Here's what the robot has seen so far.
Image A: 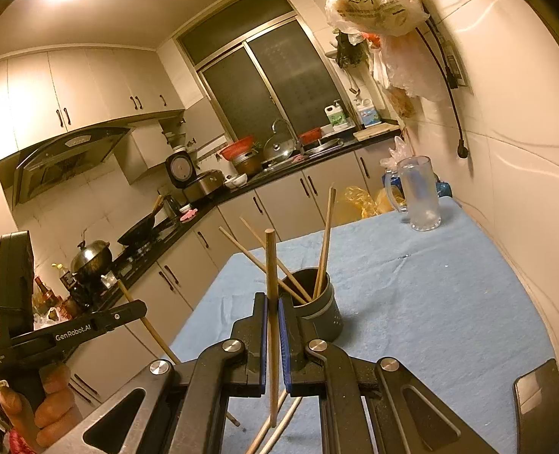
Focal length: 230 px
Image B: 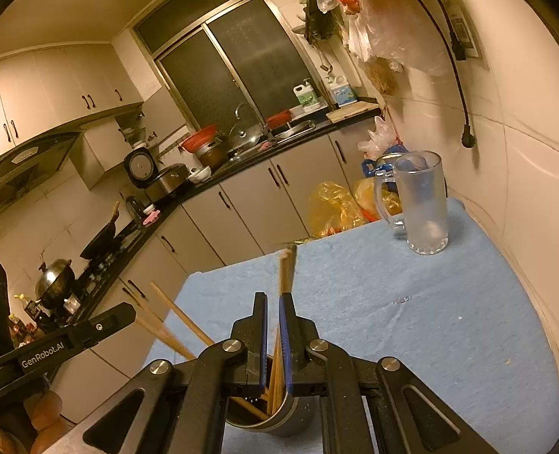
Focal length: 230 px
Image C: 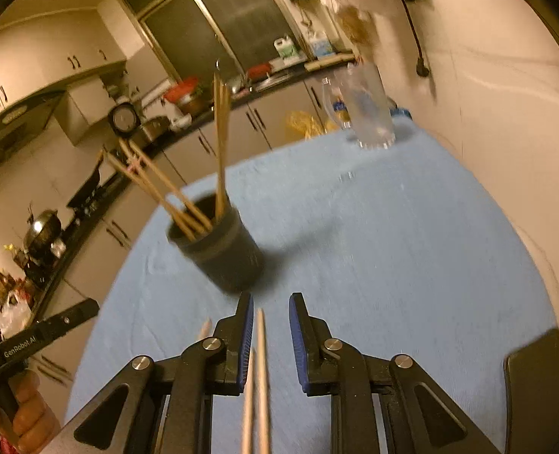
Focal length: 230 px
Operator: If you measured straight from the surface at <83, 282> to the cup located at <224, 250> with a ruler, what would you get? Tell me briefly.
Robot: It's about 39.0 in.
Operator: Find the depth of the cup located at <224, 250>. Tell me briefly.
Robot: Roughly 9.0 in from the viewpoint.
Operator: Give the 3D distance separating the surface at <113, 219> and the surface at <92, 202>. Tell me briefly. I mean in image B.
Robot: Just about 20.8 in.
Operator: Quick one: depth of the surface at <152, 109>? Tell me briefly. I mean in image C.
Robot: It's roughly 67.4 in from the lens.
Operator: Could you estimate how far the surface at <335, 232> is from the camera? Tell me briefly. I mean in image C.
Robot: I'd say 11.0 in.
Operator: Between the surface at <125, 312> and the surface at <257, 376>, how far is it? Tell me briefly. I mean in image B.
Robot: I get 5.7 in.
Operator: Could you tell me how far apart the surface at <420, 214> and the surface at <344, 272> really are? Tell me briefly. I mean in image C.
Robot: Roughly 4.7 in.
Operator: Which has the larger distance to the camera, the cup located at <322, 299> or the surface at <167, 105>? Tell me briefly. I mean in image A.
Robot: Farther: the surface at <167, 105>
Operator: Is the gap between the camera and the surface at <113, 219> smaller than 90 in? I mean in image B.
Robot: yes
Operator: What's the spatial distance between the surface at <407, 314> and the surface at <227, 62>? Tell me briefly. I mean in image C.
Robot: The distance is about 81.5 in.
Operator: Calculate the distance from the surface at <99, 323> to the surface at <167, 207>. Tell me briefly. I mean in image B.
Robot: I'd say 58.8 in.
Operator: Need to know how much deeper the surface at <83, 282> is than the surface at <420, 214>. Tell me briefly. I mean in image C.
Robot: About 19.8 in further away.
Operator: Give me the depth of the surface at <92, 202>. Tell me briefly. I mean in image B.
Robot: 51.8 in.
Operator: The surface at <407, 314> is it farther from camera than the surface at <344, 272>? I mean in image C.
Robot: no
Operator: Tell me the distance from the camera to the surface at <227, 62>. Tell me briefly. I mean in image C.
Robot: 61.1 in, roughly.
